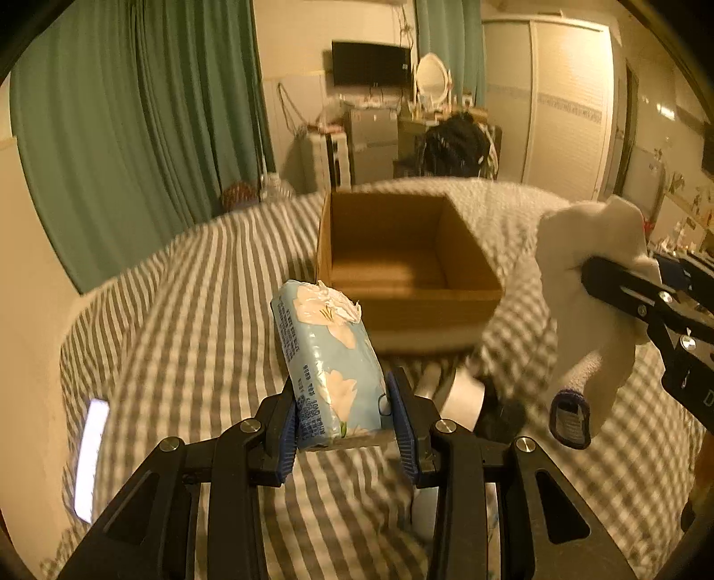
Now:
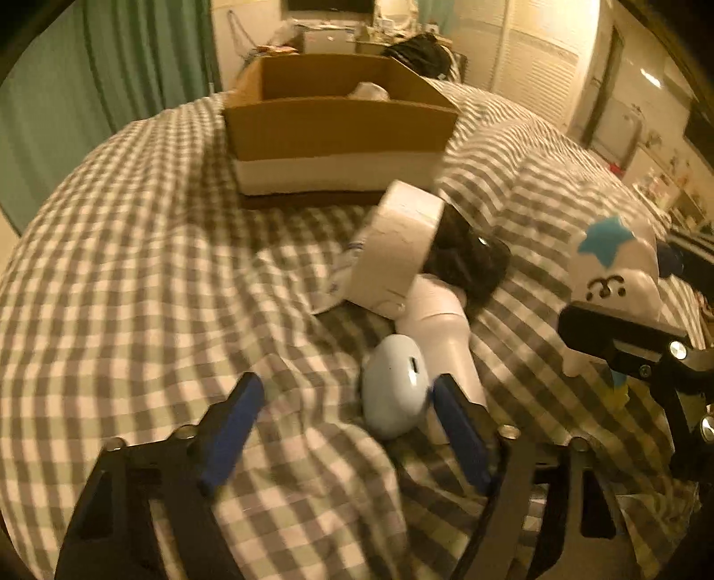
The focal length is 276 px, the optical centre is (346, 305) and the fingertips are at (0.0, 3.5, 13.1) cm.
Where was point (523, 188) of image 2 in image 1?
[545, 348]
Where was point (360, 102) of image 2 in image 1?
[426, 300]
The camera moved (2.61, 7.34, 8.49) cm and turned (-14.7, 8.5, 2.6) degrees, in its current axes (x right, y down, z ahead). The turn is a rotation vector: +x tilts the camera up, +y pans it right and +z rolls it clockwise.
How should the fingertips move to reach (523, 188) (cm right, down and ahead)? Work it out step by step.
Same point in image 1: (545, 348)
Lens distortion: too large to triangulate
Depth ~ 18.6 cm
Right of the camera ~ 15.3 cm
Down from the camera ~ -10.1 cm
From the fingertips = (right, down, depth) - fingertips = (15.3, -10.1, 18.6) - (0.0, 3.5, 13.1) = (15.3, -13.6, 5.5) cm
Between the fingers? no
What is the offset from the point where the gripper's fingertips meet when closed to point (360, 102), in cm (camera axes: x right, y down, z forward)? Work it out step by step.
Same point in image 1: (426, 300)
Lens distortion: too large to triangulate
Depth ~ 15.7 cm
Right of the camera ~ 1.0 cm
Down from the camera ~ -14.4 cm
From the fingertips = (right, down, depth) - fingertips = (1.0, -14.4, 15.7) - (0.0, 3.5, 13.1) = (1.0, -17.9, 2.6) cm
Between the fingers? no
